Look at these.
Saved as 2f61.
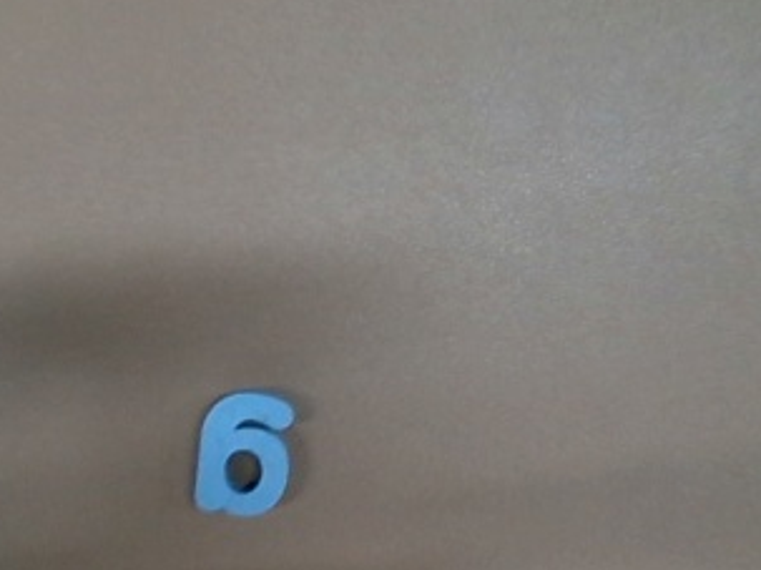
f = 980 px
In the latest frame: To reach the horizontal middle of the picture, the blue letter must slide right.
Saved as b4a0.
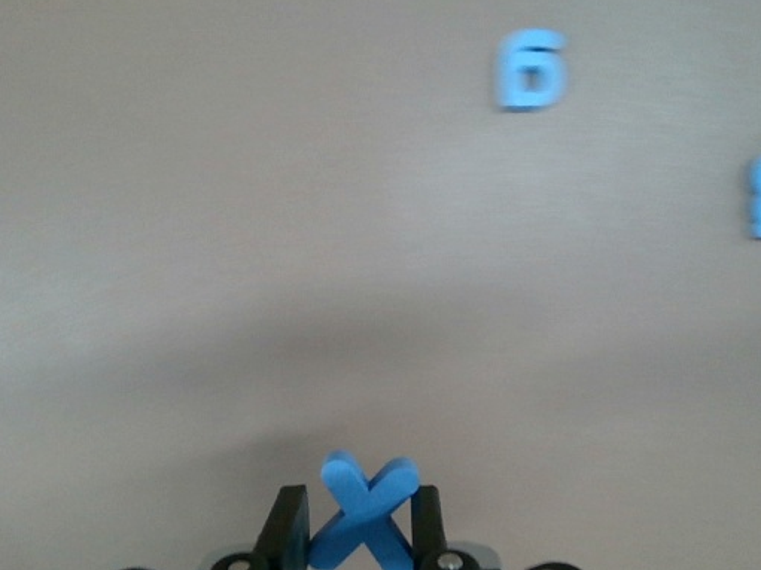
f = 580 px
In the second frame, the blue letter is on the right.
